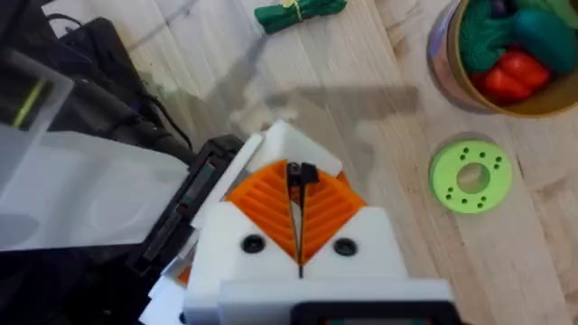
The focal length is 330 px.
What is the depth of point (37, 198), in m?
0.140
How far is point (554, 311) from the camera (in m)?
0.425
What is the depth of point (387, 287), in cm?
10.8
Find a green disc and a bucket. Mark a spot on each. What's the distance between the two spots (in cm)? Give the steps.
Green disc: pixel (468, 193), depth: about 38.5 cm
Bucket: pixel (554, 99), depth: about 30.7 cm
Offset across the image: about 10.4 cm
Depth offset = 38.5 - 30.7 = 7.8 cm
Straight-line distance = sqrt(offset across the image^2 + depth offset^2) = sqrt(10.4^2 + 7.8^2) = 13.0 cm
